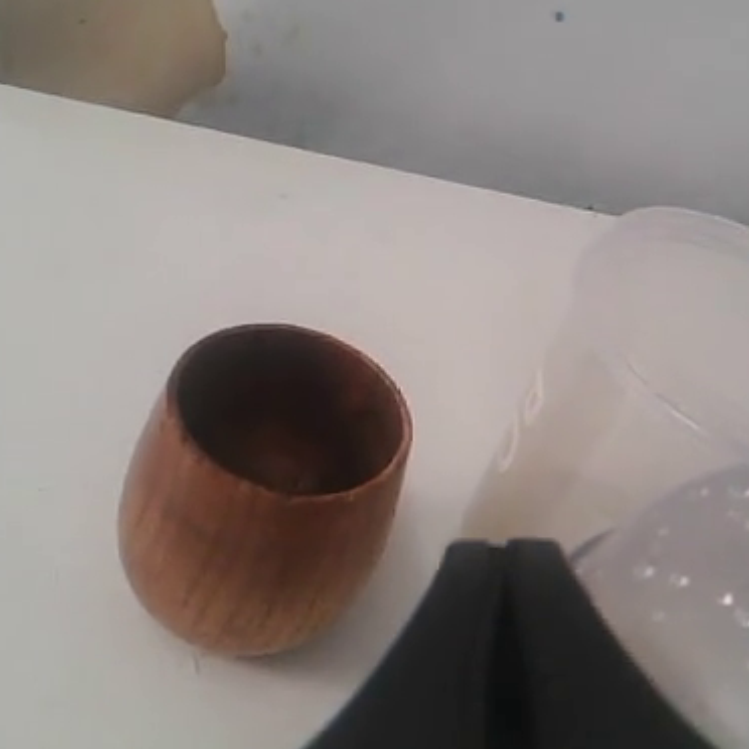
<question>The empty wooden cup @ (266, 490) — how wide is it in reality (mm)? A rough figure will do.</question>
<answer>71</answer>
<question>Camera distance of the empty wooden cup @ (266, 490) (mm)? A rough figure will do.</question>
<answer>243</answer>
